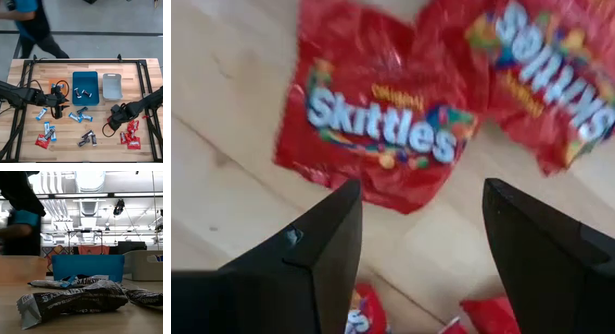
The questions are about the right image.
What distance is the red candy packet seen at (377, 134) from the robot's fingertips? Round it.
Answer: Approx. 3 centimeters.
